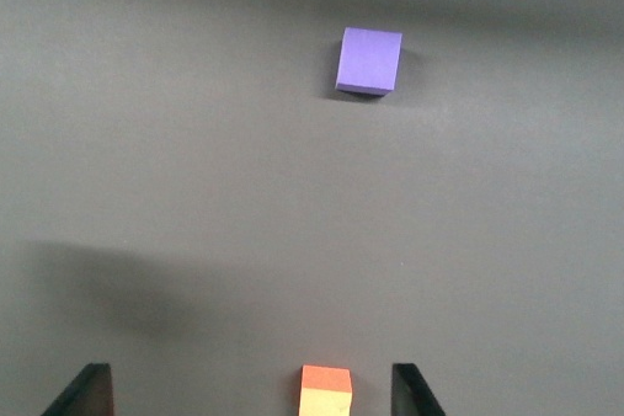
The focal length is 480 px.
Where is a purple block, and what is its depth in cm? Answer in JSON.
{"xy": [371, 51], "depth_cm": 50.9}
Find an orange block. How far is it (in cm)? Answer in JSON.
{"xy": [326, 388], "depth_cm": 57.0}
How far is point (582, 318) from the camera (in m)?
0.583
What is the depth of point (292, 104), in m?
0.581
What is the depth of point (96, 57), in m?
0.594
